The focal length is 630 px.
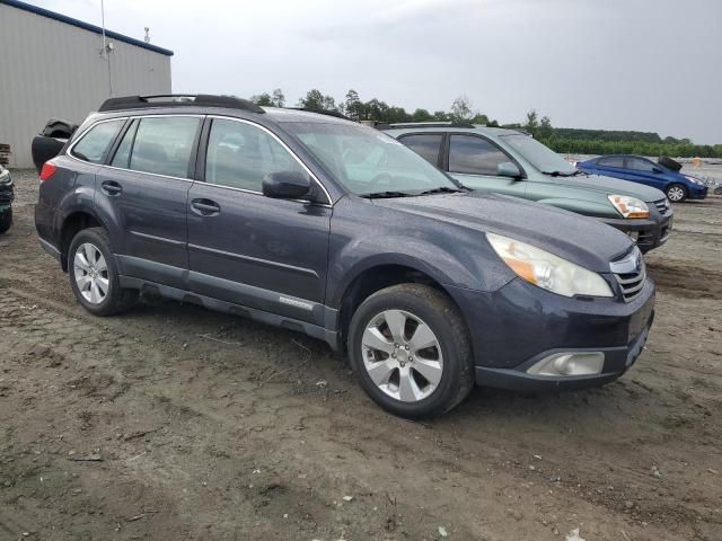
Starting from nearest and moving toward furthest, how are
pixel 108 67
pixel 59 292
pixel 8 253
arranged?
pixel 59 292 < pixel 8 253 < pixel 108 67

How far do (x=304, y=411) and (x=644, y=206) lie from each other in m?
5.08

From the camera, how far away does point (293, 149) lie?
3.98 m

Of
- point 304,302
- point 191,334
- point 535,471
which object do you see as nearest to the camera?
point 535,471

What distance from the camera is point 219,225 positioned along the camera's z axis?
13.7 ft

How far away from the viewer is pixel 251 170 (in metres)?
4.18

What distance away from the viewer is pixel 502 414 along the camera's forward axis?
3666 mm

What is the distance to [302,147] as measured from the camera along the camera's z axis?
13.1ft

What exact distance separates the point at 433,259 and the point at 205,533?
67.7 inches

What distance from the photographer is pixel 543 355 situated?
3.13 meters

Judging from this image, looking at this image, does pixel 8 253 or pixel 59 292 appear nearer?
pixel 59 292

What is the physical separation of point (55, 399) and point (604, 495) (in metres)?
3.04

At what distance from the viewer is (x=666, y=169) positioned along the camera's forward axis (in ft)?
62.3

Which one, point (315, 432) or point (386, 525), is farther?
point (315, 432)

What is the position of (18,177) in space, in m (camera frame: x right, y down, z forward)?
(-9.89, -2.69, 18.06)

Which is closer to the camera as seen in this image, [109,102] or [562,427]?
[562,427]

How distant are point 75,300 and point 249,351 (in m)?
2.21

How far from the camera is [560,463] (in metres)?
3.12

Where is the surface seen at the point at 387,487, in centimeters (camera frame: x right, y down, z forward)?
(12, 100, 287)

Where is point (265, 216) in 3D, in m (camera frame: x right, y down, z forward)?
(-0.60, -0.34, 3.95)

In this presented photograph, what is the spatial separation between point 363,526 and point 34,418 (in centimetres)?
203

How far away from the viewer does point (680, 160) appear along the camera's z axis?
28203 mm

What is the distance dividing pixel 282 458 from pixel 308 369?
3.91 ft
